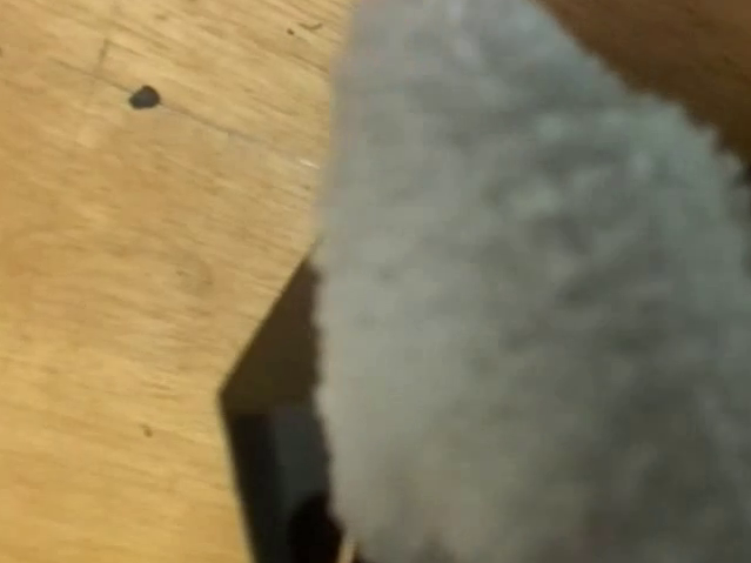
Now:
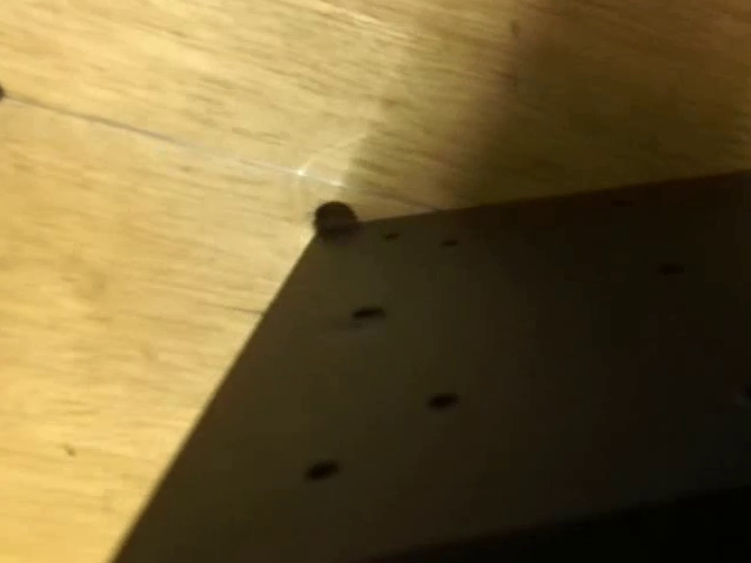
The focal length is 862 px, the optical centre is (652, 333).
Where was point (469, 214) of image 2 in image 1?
hidden
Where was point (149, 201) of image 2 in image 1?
[269, 212]
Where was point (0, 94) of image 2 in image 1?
[156, 101]
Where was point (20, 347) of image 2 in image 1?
[122, 329]
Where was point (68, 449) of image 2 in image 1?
[146, 430]
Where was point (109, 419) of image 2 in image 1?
[190, 405]
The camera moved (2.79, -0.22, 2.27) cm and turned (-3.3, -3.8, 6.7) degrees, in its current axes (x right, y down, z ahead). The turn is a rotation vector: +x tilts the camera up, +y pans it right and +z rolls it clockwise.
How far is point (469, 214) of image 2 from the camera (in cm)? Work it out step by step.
Match in image 1: hidden, so can't triangulate
Estimated depth ≈ 19.7 cm
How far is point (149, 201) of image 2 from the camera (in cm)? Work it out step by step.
Match in image 1: (269, 212)
Lens distortion: small
With the camera's turn undone = (269, 212) rotated by (3.3, 3.8, -6.7) degrees = (319, 207)
Disparity in x = 319 − 149 = 170 px
Pixels from centre = 319 − 652 = -333 px
Depth = (focal length × move right − pixels from centre × move ahead) ÷ disparity = (862 × 2.79 − (-333) × 2.27) ÷ 170 = (2404.98 − (-755.91)) ÷ 170 = 3160.89 ÷ 170 = 18.6 cm
